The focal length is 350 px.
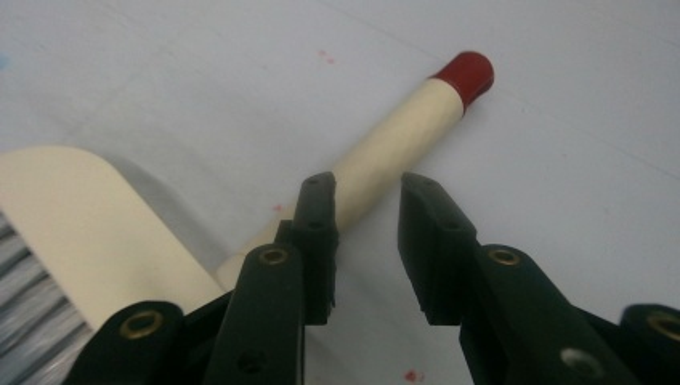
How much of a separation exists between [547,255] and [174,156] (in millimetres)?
161

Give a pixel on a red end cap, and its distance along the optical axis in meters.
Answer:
(467, 76), 0.157 meters

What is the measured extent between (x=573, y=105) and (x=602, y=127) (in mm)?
19

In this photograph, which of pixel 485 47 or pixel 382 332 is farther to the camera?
pixel 485 47

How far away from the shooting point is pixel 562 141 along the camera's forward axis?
176 millimetres

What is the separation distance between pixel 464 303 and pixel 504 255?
14 mm

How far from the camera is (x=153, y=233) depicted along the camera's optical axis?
125mm

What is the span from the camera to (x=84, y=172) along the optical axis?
0.130m

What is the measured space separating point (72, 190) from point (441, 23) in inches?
7.73

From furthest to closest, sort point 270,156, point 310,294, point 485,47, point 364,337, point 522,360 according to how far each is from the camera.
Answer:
1. point 485,47
2. point 270,156
3. point 364,337
4. point 310,294
5. point 522,360

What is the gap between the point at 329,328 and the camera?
0.123 meters

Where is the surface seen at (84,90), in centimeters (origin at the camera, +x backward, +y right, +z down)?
(-14.6, -10.8, -4.3)

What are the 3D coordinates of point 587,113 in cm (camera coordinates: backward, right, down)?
(-18.7, 13.4, -4.3)

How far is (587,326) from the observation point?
0.055 m

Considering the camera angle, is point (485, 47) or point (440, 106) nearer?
point (440, 106)

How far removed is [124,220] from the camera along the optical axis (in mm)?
125

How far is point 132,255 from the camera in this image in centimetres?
12.0

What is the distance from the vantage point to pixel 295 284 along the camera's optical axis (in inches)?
2.55
